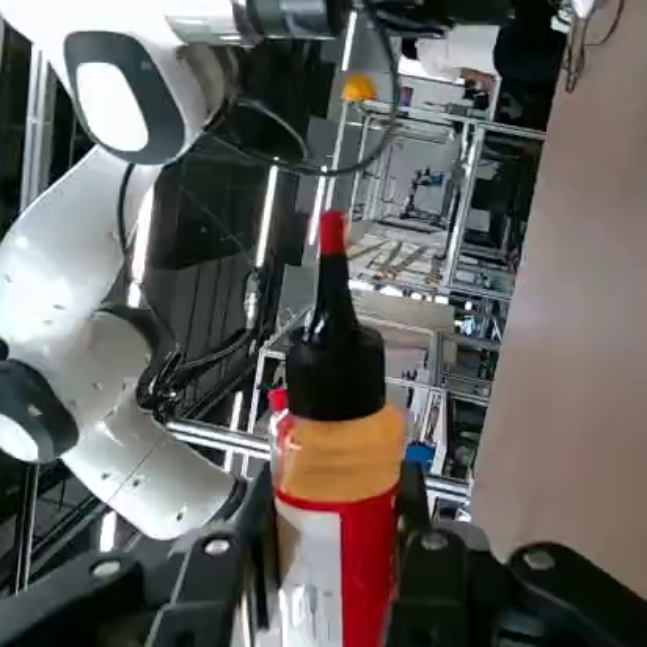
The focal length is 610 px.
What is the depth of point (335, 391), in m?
0.124
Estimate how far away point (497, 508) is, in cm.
101.4
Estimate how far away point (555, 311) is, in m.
0.881
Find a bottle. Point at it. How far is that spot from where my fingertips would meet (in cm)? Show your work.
Where the fingertips would meet: at (345, 486), depth: about 15.6 cm
Bottle: at (336, 470), depth: about 12.1 cm
Forward = object depth - fingertip depth = 12.1 - 15.6 = -3.5 cm
Right of the fingertips: about 0.0 cm
Down from the fingertips: about -1.5 cm
Straight-line distance = sqrt(forward^2 + right^2 + down^2) = sqrt((-3.5)^2 + 0.0^2 + (-1.5)^2) = 3.8 cm
